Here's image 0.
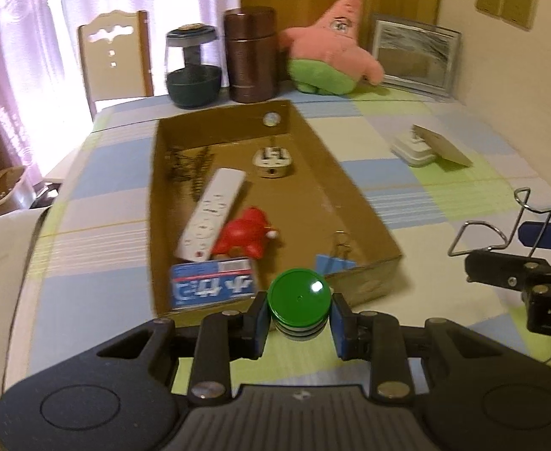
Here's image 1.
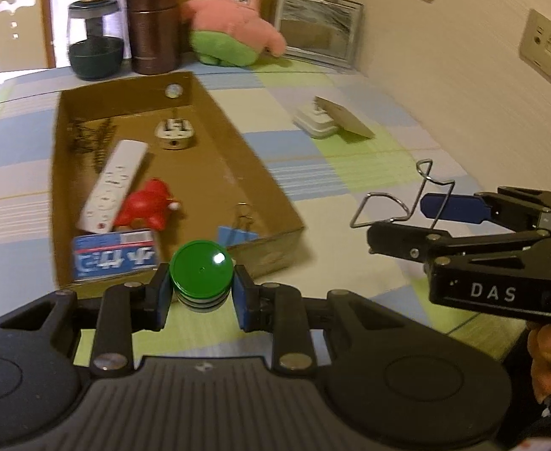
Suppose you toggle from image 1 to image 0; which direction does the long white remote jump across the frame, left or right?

right

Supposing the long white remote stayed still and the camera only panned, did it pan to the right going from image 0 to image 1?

yes

